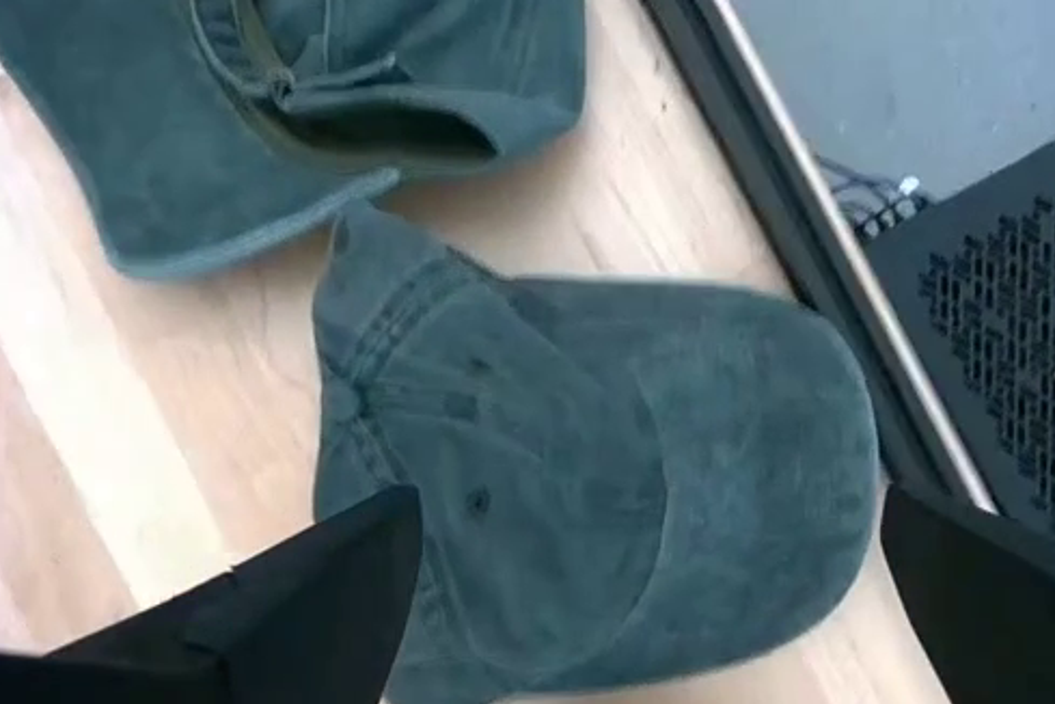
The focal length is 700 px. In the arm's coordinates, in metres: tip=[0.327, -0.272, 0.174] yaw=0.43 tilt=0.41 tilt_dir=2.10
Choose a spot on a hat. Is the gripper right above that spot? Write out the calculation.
Hat: pixel (624, 428)
Going straight down, the gripper lands at: (629, 468)
Offset right in the image ≈ -0.001 m
Offset up in the image ≈ 0.012 m
Image right, in the arm's axes = (cos(yaw), sin(yaw)) = (cos(0.43), sin(0.43)) = (0.909, 0.417)
Image up, in the arm's axes = (-sin(yaw), cos(yaw)) = (-0.417, 0.909)
Move = offset right · image right + offset up · image up = -0.001 · (0.909, 0.417) + 0.012 · (-0.417, 0.909) = (-0.006, 0.010) m
Target = tip + move = (0.327, -0.272) + (-0.006, 0.010) = (0.321, -0.262) m
Length of the move = √((-0.006)² + 0.010²) = 0.012 m
Lined up (within 0.02 m)? 0.012 < 0.02, so yes
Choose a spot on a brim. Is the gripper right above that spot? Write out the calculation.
Brim: pixel (743, 368)
Going straight down, the gripper lands at: (629, 468)
Offset right in the image ≈ 0.041 m
Offset up in the image ≈ 0.034 m
Image right, in the arm's axes = (cos(yaw), sin(yaw)) = (cos(0.43), sin(0.43)) = (0.909, 0.417)
Image up, in the arm's axes = (-sin(yaw), cos(yaw)) = (-0.417, 0.909)
Move = offset right · image right + offset up · image up = 0.041 · (0.909, 0.417) + 0.034 · (-0.417, 0.909) = (0.023, 0.048) m
Target = tip + move = (0.327, -0.272) + (0.023, 0.048) = (0.350, -0.224) m
Length of the move = √(0.023² + 0.048²) = 0.053 m
Lined up (within 0.02 m)? 0.053 ≥ 0.02, so no
